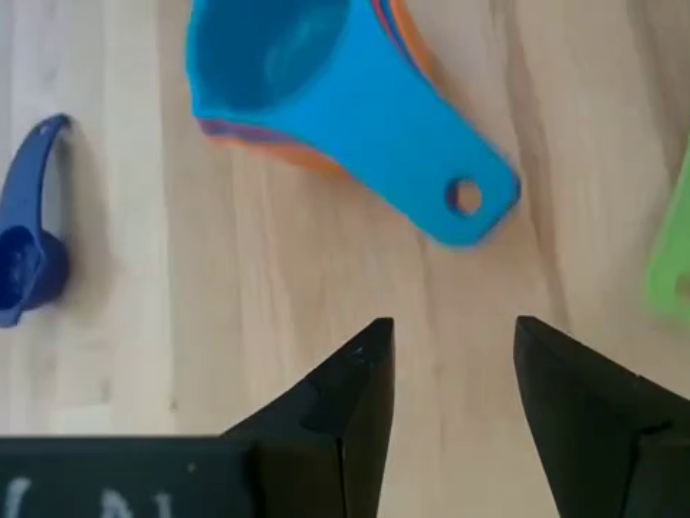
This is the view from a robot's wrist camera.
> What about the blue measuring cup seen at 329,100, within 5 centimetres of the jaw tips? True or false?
false
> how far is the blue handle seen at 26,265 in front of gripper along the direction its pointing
165 millimetres in the pointing direction.
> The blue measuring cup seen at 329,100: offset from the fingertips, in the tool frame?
It's 37 millimetres left, 54 millimetres up and 61 millimetres forward.
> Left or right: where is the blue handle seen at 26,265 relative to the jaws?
Left, that's it.
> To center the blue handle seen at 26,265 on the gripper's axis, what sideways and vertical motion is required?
To center the blue handle seen at 26,265 on the tool axis, the gripper moves 244 millimetres left and 41 millimetres down.
